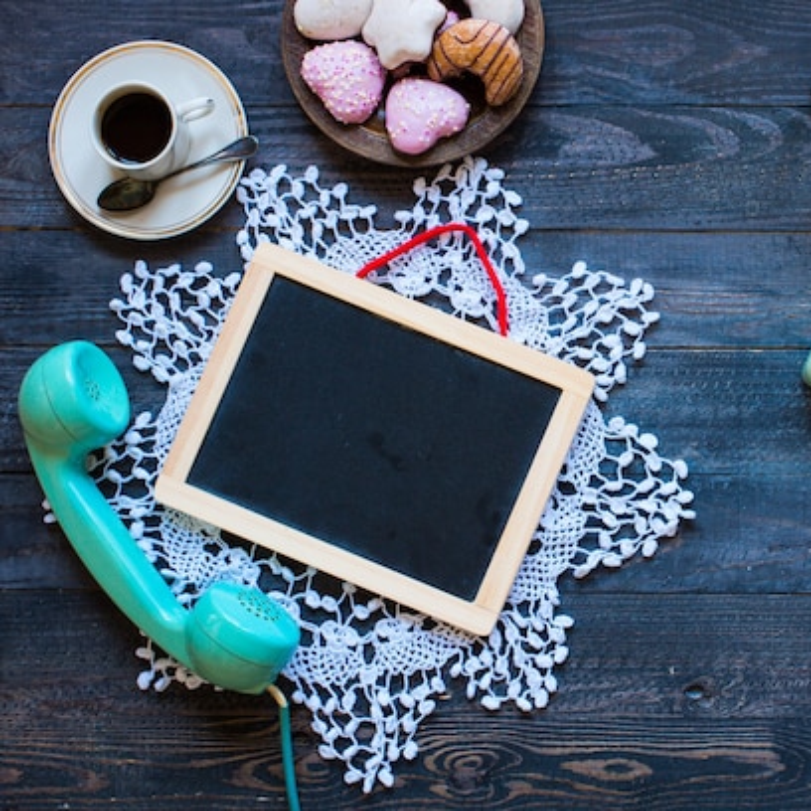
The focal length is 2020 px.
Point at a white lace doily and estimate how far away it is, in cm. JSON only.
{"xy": [338, 619], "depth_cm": 121.3}
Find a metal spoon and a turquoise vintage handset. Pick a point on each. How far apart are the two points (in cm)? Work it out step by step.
Metal spoon: at (146, 189), depth ≈ 119.5 cm
Turquoise vintage handset: at (110, 551), depth ≈ 117.6 cm
Gap across the image ≈ 21.3 cm
Depth gap = 119.5 - 117.6 = 1.9 cm
Distance = √(gap across the image² + depth gap²) = √(21.3² + 1.9²) = 21.4 cm
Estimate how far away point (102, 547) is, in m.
1.177
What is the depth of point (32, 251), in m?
1.228
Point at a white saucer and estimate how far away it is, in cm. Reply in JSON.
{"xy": [205, 140], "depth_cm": 120.4}
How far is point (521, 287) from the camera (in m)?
1.223
